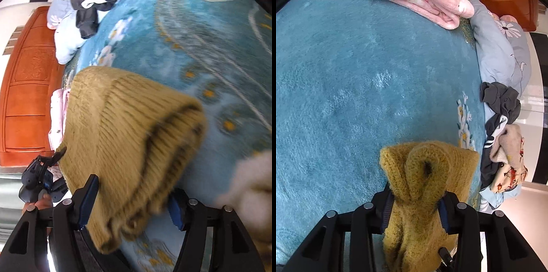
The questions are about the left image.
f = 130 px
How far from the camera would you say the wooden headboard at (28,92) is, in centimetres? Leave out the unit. 70.5
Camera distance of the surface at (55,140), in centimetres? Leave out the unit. 48.4
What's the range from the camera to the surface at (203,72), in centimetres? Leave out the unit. 8.6
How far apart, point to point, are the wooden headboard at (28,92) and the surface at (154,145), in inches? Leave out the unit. 44.2
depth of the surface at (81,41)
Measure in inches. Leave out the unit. 16.4
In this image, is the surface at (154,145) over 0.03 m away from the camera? Yes.
